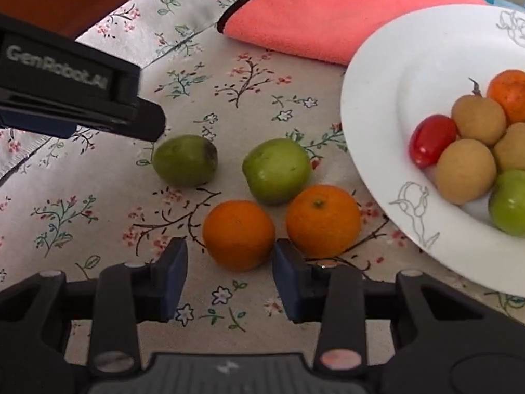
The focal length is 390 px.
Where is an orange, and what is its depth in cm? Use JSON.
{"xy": [323, 218], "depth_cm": 15.2}
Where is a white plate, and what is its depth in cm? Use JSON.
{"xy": [415, 65], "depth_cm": 21.1}
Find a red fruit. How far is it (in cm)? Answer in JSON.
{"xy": [435, 134], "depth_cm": 16.2}
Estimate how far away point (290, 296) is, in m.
0.100
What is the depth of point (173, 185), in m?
0.209
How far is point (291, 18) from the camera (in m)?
0.259
